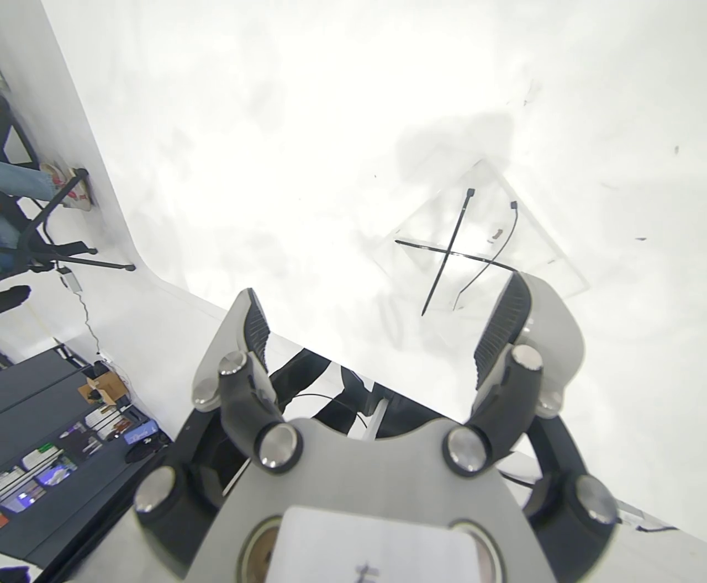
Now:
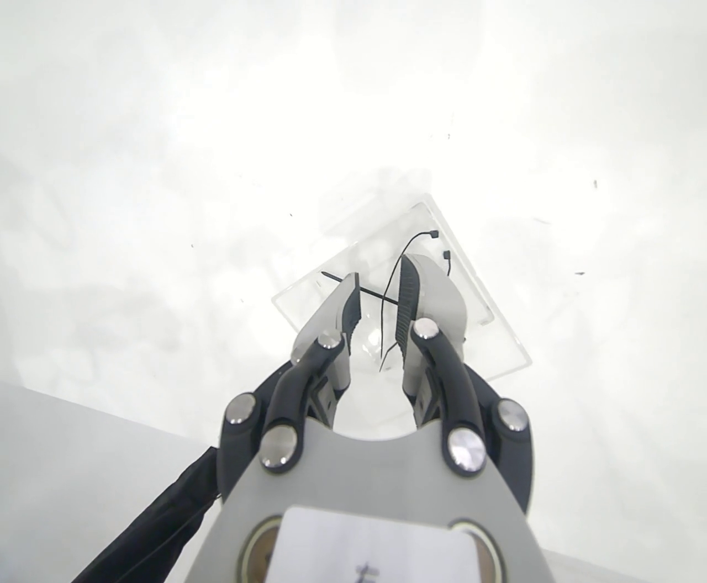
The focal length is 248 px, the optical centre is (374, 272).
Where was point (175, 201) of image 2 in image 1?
[289, 162]
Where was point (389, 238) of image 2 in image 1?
[459, 194]
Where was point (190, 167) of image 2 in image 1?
[300, 133]
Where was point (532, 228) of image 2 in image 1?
[607, 186]
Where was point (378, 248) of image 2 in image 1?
[448, 203]
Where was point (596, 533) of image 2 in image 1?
[624, 470]
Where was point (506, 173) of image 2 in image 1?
[588, 129]
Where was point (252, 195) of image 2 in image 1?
[346, 156]
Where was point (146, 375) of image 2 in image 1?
[266, 293]
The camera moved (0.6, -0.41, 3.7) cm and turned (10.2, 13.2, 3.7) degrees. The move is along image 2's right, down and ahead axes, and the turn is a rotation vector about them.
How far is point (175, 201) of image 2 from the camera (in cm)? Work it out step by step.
Same point in image 1: (289, 162)
Lens distortion: small
Corrected for the turn = (289, 162) rotated by (-10.2, -13.2, -3.7) degrees = (220, 210)
Parallax in x = 220 - 175 = 45 px
Pixels from centre = 220 - 374 = -154 px
Depth = (focal length * move right - pixels from centre * move ahead) / parallax = (248 * 0.6 - (-154) * 3.7) / 45 = (148.8 - (-569.8)) / 45 = 718.6 / 45 = 16.0 cm
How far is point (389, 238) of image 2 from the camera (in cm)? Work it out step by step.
Same point in image 1: (459, 194)
Lens distortion: small
Corrected for the turn = (459, 194) rotated by (-10.2, -13.2, -3.7) degrees = (393, 240)
Parallax in x = 393 - 389 = 4 px, too small to triangulate
Depth: about 14.9 cm
